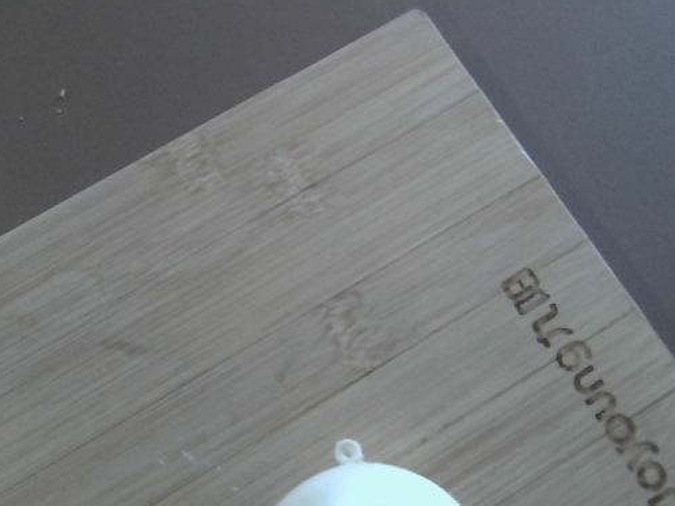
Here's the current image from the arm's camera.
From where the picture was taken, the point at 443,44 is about 19.5 cm away.
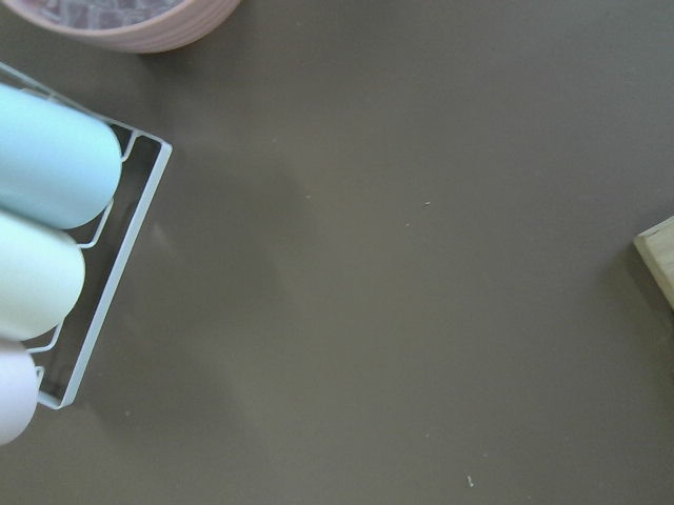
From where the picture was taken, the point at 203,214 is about 38.2 cm away.
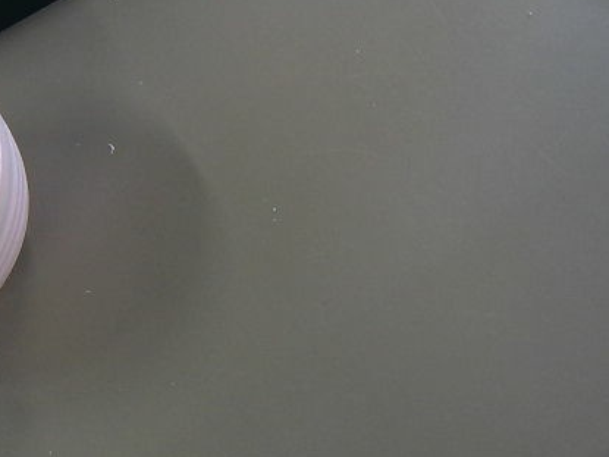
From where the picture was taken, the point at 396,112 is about 45.2 cm away.
